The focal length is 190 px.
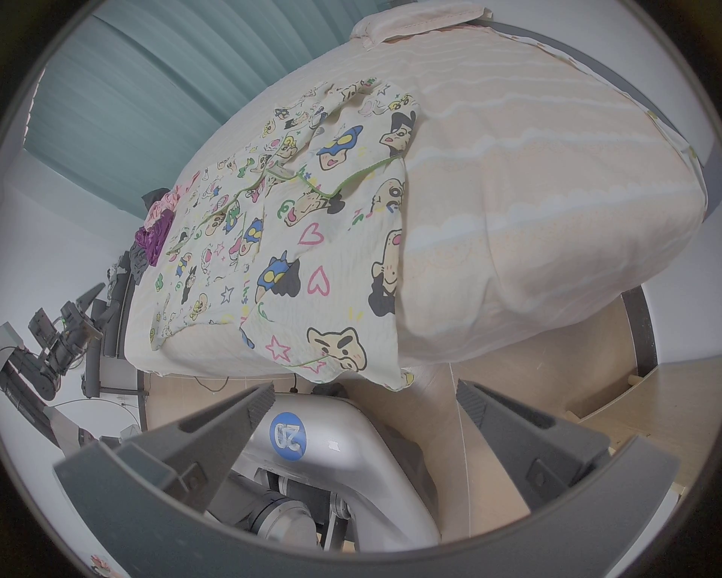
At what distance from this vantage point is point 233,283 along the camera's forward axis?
0.677 ft

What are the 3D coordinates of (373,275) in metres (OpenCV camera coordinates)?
(0.009, -0.010, 0.136)

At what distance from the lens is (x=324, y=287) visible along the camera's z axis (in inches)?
5.95

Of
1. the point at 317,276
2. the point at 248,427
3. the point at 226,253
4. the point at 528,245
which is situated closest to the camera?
the point at 248,427

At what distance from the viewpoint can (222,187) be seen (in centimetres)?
32.8

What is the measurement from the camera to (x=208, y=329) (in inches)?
8.66

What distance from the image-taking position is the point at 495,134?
128 millimetres

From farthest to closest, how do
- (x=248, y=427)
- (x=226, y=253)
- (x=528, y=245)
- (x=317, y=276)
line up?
1. (x=226, y=253)
2. (x=317, y=276)
3. (x=528, y=245)
4. (x=248, y=427)

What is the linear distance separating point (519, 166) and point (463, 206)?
2.66 inches

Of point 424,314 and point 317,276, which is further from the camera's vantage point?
point 317,276

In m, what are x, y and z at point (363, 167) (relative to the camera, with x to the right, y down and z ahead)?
(0.002, -0.106, 0.153)

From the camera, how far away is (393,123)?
0.494 ft

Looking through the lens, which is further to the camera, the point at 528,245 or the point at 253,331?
the point at 253,331

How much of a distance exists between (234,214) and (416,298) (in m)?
0.284

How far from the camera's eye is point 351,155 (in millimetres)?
156

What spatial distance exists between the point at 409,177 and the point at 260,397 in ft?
0.604

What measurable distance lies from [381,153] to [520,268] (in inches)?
5.71

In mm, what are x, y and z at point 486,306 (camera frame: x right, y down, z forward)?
(90, 12, 124)

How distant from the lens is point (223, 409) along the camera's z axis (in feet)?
0.182

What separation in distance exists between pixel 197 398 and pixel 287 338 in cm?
131.5

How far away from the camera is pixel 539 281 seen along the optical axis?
0.354 feet

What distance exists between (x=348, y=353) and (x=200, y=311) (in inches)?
9.49

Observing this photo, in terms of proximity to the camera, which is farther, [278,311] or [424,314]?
[278,311]
